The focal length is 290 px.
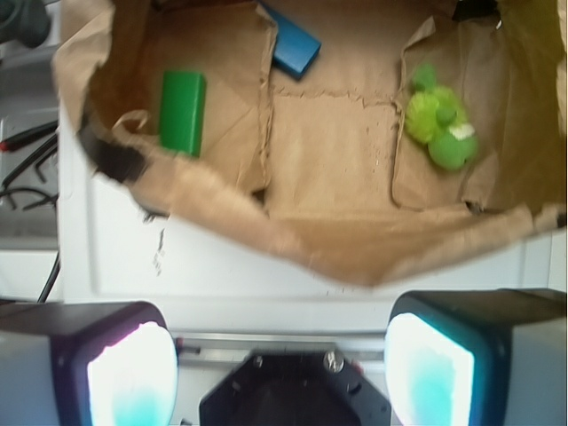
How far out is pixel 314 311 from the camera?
0.237 meters

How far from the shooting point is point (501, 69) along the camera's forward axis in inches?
8.00

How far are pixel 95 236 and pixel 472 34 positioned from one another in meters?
0.360

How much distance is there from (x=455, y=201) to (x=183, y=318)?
0.800 feet

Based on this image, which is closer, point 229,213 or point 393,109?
point 229,213

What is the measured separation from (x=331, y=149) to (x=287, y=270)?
10.4 cm

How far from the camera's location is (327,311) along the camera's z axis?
0.237 metres

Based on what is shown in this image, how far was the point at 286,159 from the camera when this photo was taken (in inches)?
9.28

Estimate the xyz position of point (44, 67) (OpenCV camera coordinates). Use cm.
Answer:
(-32.3, -21.5, 38.7)

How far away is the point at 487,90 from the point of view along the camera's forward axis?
0.705ft

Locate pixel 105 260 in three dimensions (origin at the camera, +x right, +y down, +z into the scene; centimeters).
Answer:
(-14.6, 3.9, 25.4)

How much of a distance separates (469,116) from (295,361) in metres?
0.232

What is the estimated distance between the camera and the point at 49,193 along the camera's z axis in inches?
16.55

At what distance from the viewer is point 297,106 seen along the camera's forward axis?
236 mm

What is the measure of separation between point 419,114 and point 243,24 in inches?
6.06

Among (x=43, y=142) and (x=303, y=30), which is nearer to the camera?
(x=303, y=30)

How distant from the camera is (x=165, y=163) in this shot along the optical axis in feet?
0.333

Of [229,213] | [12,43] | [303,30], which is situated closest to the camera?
[229,213]

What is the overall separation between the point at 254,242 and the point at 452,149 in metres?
0.179

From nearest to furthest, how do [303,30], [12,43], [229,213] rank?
[229,213]
[303,30]
[12,43]

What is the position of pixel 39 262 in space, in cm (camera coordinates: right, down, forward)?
(-25.6, 5.1, 30.8)

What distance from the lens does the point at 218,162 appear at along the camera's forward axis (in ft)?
0.770

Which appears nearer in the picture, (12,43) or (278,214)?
(278,214)
